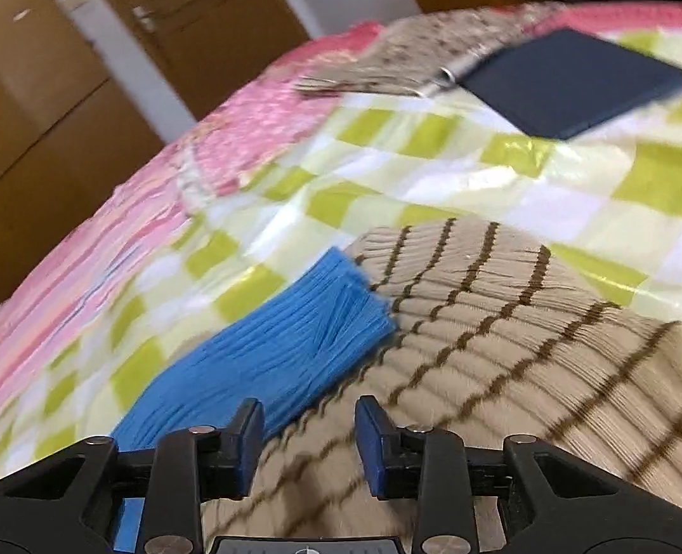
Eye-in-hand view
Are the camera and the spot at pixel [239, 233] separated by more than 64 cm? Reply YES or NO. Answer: NO
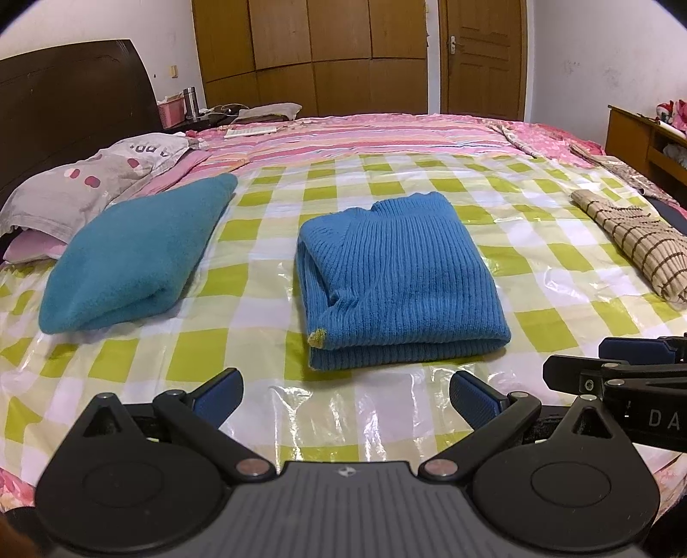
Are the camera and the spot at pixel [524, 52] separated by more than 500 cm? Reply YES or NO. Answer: NO
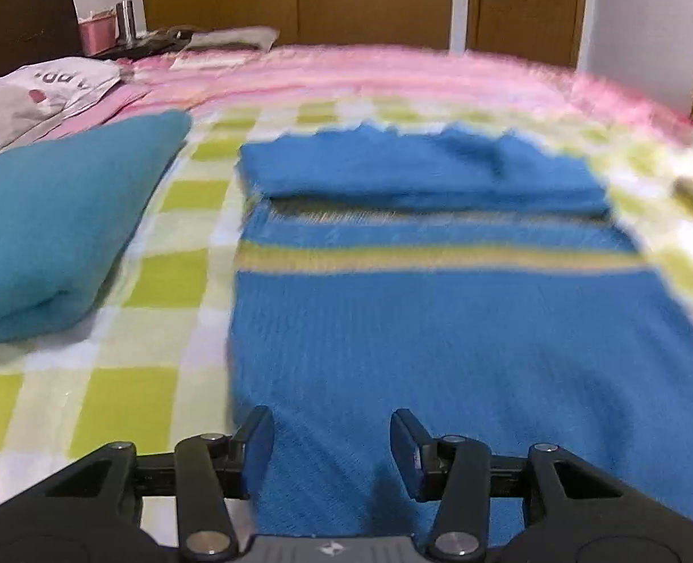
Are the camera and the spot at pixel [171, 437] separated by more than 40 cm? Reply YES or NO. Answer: NO
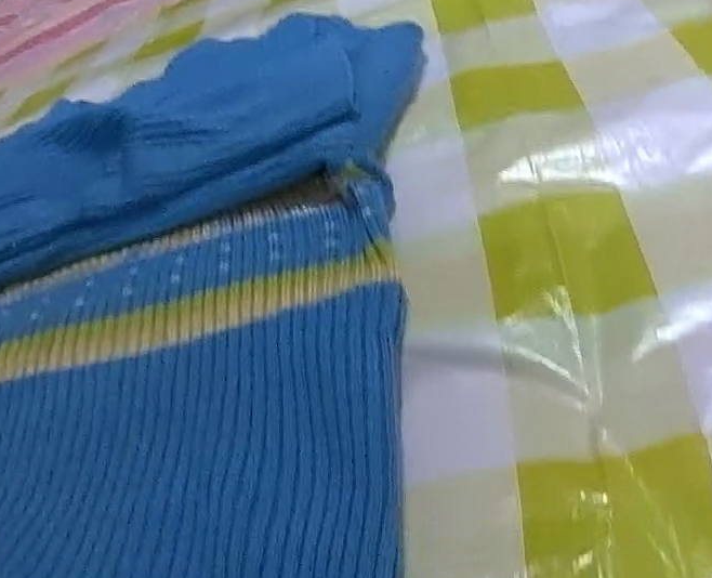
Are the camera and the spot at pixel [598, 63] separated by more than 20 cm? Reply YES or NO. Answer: YES
